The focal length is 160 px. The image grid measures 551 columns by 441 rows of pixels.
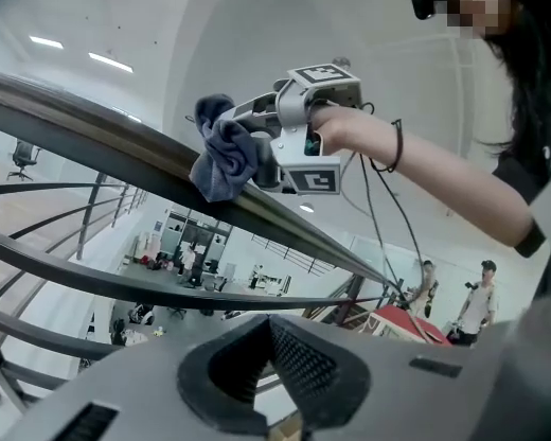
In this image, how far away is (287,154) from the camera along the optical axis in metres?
0.15

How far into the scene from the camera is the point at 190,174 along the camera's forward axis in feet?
0.65

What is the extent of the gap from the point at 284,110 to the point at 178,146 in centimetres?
16.4

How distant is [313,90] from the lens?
0.14 meters

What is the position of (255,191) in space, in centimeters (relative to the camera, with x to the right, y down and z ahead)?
(-3.8, -5.7, 30.8)

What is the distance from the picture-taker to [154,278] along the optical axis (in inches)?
220.88

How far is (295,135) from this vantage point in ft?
0.51

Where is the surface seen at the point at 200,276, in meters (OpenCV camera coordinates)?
(-3.433, 2.540, 6.623)

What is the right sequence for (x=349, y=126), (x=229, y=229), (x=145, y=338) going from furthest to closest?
(x=229, y=229) > (x=145, y=338) > (x=349, y=126)

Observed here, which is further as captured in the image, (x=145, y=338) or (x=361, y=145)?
(x=145, y=338)

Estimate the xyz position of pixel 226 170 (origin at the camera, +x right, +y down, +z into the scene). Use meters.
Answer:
(-0.060, -0.063, 0.190)

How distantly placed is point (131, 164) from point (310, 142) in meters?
0.23

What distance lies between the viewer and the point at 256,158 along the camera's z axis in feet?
0.63

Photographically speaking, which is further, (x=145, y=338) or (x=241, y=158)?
(x=145, y=338)

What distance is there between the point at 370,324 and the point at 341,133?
3.760 ft

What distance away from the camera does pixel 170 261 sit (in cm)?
718.7

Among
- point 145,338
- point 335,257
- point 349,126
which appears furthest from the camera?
point 145,338

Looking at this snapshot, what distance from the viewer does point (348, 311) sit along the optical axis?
2.929 ft

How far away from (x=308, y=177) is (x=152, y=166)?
8.22 inches

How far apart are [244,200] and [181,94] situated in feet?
9.04

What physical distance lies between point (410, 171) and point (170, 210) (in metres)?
8.68

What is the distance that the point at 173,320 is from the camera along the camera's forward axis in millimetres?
3969

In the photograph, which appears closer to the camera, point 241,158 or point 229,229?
point 241,158
